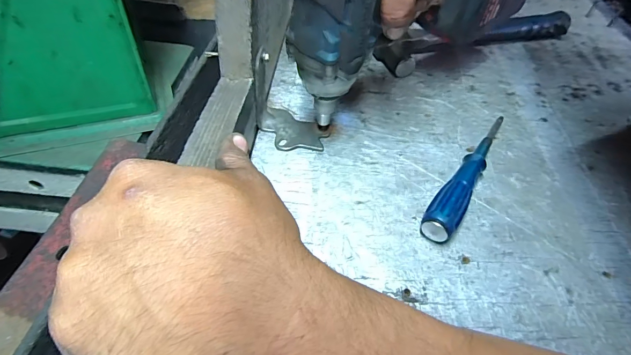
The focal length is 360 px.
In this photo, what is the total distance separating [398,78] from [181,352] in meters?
0.40

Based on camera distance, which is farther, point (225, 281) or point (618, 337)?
point (618, 337)

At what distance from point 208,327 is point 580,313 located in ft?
0.90

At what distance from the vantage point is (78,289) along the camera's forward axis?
13.9 cm

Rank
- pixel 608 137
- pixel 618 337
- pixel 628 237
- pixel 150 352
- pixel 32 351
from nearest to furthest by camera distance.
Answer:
pixel 150 352 < pixel 32 351 < pixel 618 337 < pixel 628 237 < pixel 608 137

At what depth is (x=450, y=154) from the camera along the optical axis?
1.207 feet

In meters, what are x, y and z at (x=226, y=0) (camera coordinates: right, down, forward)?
(-0.066, -0.131, 0.263)

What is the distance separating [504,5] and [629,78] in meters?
0.26

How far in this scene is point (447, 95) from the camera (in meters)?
0.44

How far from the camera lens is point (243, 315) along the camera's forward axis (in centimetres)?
13.4

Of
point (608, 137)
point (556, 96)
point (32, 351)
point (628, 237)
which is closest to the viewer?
point (32, 351)

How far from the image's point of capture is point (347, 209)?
0.31 metres

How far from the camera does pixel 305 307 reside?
0.14 meters

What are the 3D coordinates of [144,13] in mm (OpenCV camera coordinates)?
(-322, -309, 671)

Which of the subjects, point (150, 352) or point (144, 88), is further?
point (144, 88)

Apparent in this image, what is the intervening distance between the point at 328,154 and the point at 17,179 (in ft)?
1.33

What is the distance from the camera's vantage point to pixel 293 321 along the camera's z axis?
0.13m

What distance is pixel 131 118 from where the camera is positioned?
468 mm

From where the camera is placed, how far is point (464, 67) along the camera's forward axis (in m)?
0.49

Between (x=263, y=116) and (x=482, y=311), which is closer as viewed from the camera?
(x=482, y=311)

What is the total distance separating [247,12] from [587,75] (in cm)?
49.2

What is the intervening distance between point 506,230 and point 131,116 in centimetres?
45.7

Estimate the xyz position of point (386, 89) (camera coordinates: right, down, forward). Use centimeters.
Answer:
(8.7, -10.8, 43.6)
